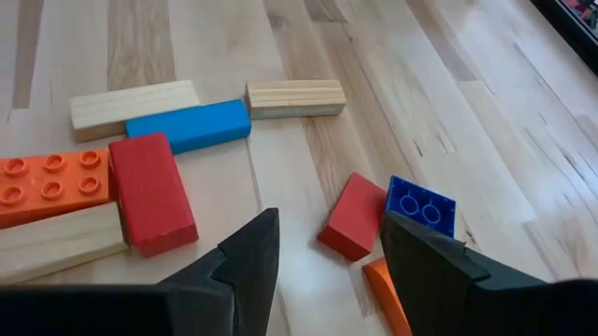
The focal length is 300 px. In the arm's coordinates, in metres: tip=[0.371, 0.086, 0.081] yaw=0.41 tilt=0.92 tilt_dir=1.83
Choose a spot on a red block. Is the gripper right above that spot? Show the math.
Red block: at (154, 203)
Where the gripper would land: (293, 274)
Offset right in the image ≈ -0.077 m
Offset up in the image ≈ 0.024 m
Image right, in the arm's axes = (cos(yaw), sin(yaw)) = (cos(0.41), sin(0.41)) = (0.917, 0.399)
Image up, in the arm's axes = (-sin(yaw), cos(yaw)) = (-0.399, 0.917)
Move = offset right × image right + offset up × image up = -0.077 × (0.917, 0.399) + 0.024 × (-0.399, 0.917) = (-0.080, -0.009) m
Goal = tip + move = (0.371, 0.086) + (-0.080, -0.009) = (0.291, 0.077) m
Distance to move = √((-0.080)² + (-0.009)²) = 0.081 m
Lined up (within 0.02 m)? 0.081 ≥ 0.02, so no
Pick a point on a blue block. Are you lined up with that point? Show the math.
Blue block: at (198, 127)
Where the gripper would land: (293, 274)
Offset right in the image ≈ -0.067 m
Offset up in the image ≈ 0.085 m
Image right, in the arm's axes = (cos(yaw), sin(yaw)) = (cos(0.41), sin(0.41)) = (0.917, 0.399)
Image up, in the arm's axes = (-sin(yaw), cos(yaw)) = (-0.399, 0.917)
Move = offset right × image right + offset up × image up = -0.067 × (0.917, 0.399) + 0.085 × (-0.399, 0.917) = (-0.095, 0.051) m
Goal = tip + move = (0.371, 0.086) + (-0.095, 0.051) = (0.276, 0.137) m
Distance to move = √((-0.095)² + 0.051²) = 0.108 m
Lined up (within 0.02 m)? 0.108 ≥ 0.02, so no
